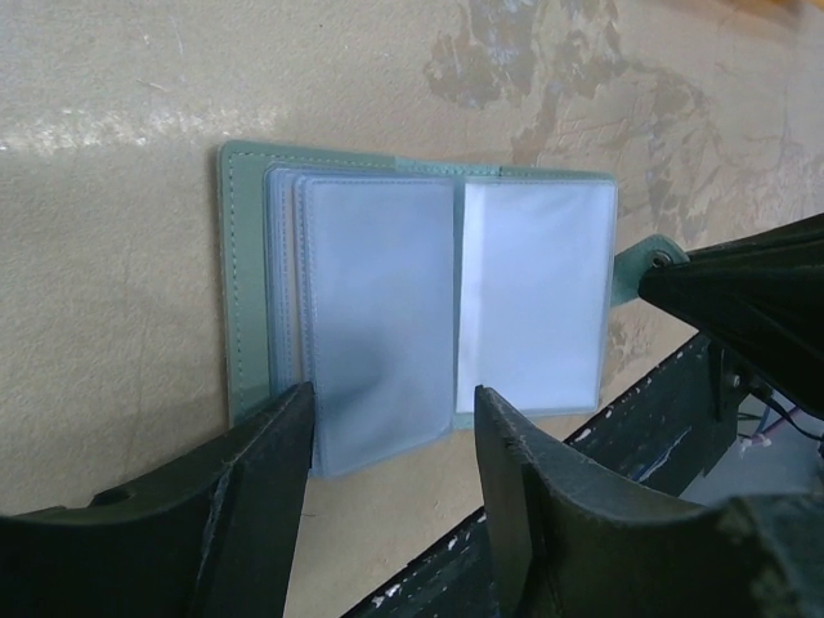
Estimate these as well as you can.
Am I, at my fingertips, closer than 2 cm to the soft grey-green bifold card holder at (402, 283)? No
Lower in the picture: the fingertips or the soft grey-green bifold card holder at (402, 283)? The fingertips
